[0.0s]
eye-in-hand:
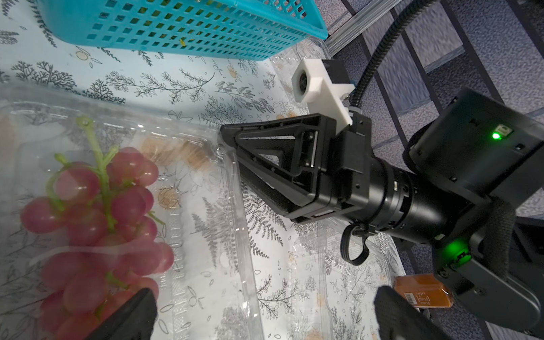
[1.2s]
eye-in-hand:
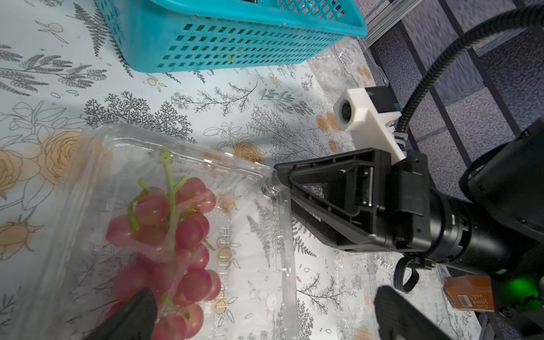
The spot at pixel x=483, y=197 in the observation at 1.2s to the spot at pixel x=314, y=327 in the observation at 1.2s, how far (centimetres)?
18.0 cm
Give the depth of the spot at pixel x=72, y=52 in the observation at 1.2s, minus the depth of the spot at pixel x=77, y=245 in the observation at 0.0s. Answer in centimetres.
4.3 cm
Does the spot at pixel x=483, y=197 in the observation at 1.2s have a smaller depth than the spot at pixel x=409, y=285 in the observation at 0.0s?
Yes
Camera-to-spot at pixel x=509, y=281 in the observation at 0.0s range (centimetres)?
15.6 cm
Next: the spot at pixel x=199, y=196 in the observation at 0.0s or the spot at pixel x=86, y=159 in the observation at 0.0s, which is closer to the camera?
The spot at pixel x=86, y=159 in the observation at 0.0s
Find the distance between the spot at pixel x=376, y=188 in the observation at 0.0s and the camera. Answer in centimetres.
17.3 cm
